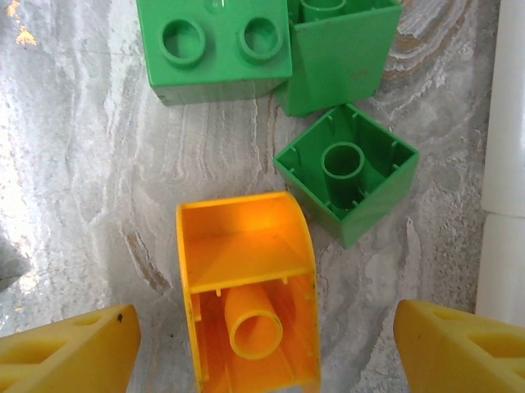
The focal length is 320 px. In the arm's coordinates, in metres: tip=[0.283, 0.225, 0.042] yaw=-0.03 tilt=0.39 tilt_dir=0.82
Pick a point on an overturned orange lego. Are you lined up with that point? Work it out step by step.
Overturned orange lego: pixel (247, 278)
Where the gripper would land: (267, 317)
Gap right in the image ≈ -0.009 m
Gap up in the image ≈ 0.019 m
Image right, in the arm's axes = (cos(yaw), sin(yaw)) = (cos(-0.03), sin(-0.03)) = (1.000, -0.030)
Image up, in the arm's axes = (-sin(yaw), cos(yaw)) = (0.030, 1.000)
Move = gap right * image right + gap up * image up = -0.009 * (1.000, -0.030) + 0.019 * (0.030, 1.000) = (-0.008, 0.019) m
Target = tip + move = (0.283, 0.225) + (-0.008, 0.019) = (0.275, 0.244) m
Length of the move = sqrt((-0.008)^2 + 0.019^2) = 0.021 m
Lined up (within 0.02 m)? 0.021 >= 0.02, so no
